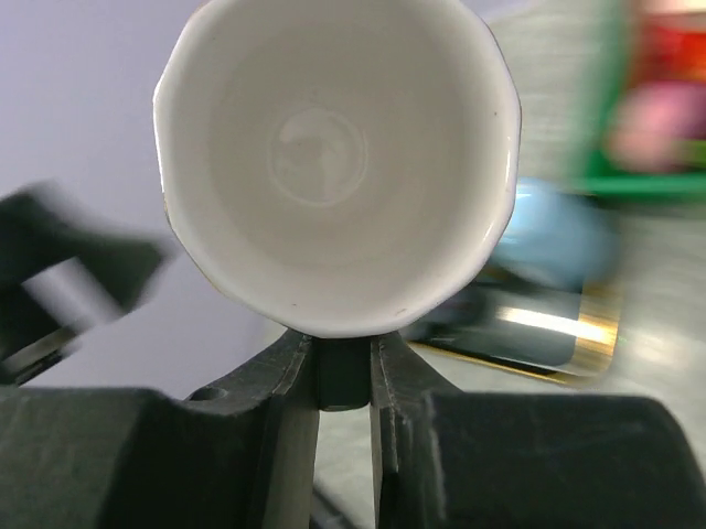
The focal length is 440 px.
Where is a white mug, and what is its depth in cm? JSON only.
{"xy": [339, 135], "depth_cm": 12.2}
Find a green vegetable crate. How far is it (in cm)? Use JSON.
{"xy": [599, 179], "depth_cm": 37.8}
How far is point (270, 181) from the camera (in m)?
0.12
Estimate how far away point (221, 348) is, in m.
0.84
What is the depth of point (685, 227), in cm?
36.5
